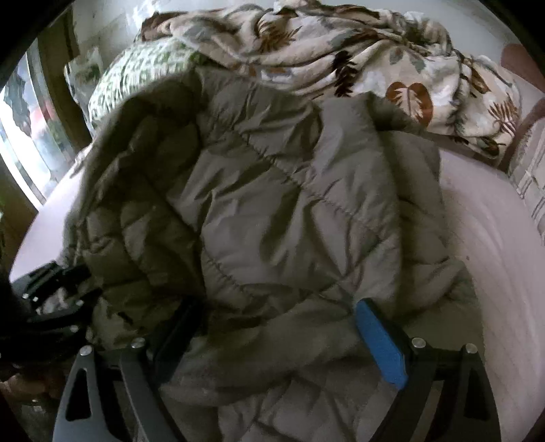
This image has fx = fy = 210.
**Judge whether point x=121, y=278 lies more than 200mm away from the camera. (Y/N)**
N

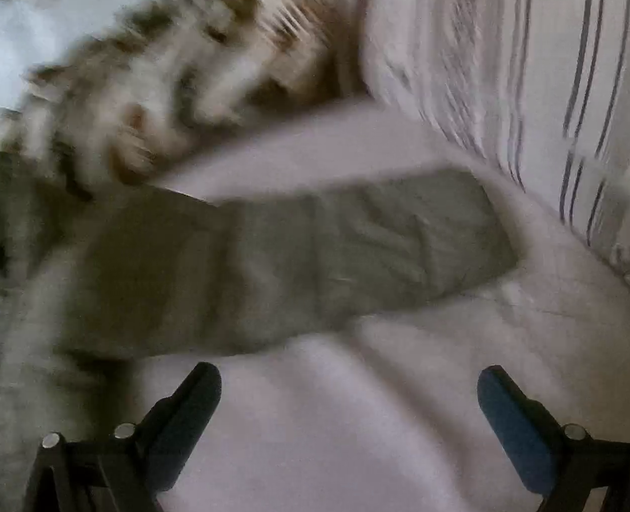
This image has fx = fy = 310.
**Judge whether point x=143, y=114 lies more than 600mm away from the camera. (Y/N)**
N

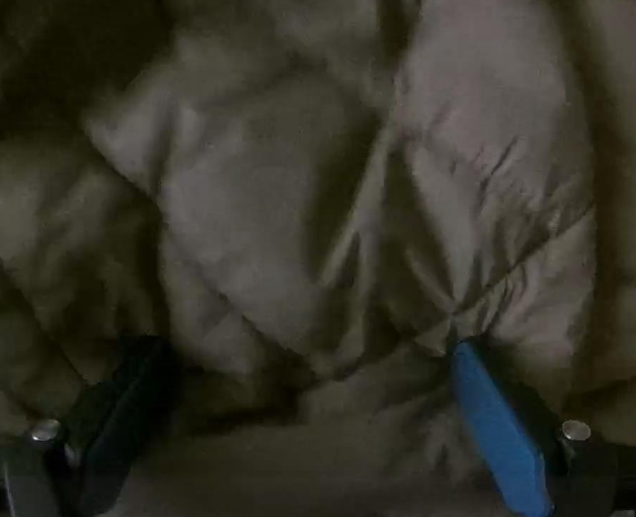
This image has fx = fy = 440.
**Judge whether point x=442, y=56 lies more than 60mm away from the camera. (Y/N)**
Y

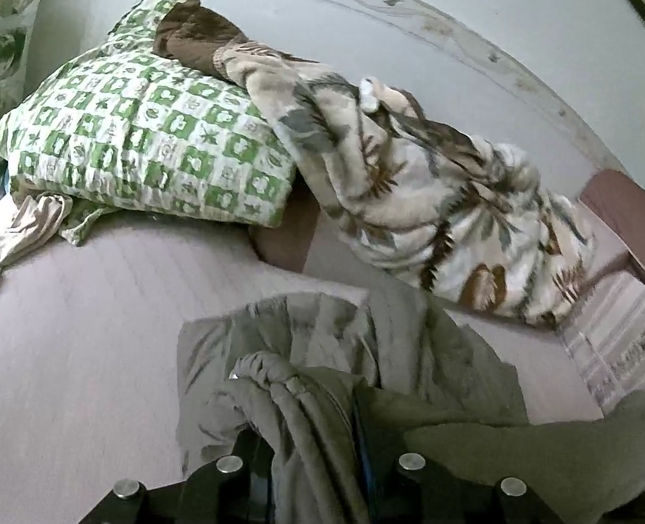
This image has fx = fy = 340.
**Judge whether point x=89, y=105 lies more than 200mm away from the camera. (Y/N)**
Y

